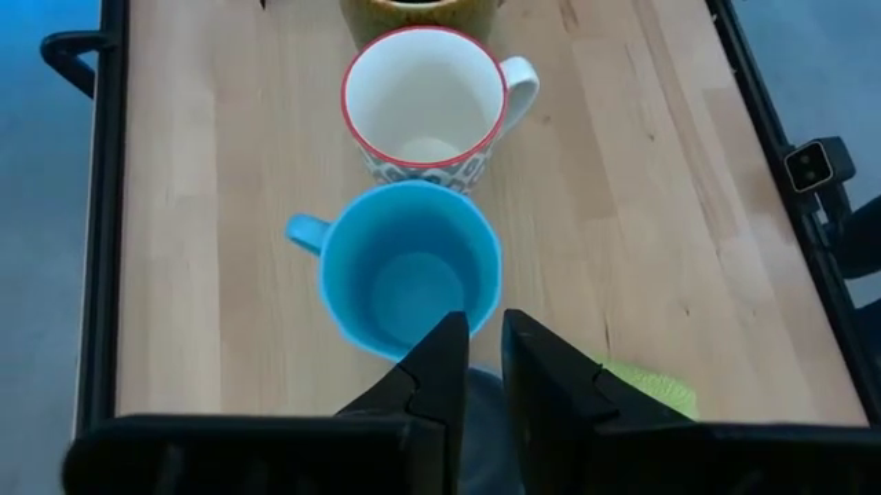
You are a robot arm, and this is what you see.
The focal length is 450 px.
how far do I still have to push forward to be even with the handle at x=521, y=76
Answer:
0.166 m
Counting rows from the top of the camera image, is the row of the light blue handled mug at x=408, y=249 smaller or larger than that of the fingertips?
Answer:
smaller
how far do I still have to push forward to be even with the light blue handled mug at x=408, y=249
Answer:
0.182 m
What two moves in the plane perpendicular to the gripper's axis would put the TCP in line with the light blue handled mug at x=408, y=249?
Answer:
0.035 m to the left; 0.044 m down
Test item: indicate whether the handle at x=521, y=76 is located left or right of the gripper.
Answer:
right
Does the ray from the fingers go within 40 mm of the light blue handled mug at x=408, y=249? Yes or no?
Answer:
no
